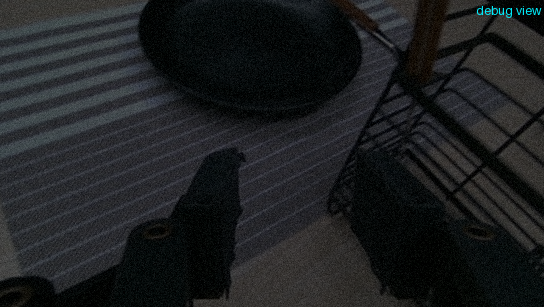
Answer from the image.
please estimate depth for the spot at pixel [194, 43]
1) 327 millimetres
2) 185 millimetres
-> 1
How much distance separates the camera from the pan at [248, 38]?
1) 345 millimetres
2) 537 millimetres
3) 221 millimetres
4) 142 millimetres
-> 1
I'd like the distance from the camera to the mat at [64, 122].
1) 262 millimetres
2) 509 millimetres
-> 1
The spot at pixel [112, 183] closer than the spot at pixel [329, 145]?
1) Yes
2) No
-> 1
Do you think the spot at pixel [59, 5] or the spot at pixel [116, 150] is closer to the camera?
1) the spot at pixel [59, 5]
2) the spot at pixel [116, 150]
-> 2
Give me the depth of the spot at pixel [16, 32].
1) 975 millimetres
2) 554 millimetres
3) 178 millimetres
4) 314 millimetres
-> 4
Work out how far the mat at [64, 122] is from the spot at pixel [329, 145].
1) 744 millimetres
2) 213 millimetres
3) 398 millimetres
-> 2
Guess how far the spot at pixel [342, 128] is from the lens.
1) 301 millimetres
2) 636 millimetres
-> 1
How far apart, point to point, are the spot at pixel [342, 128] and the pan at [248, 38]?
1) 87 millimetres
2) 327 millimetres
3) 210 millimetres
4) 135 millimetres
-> 4
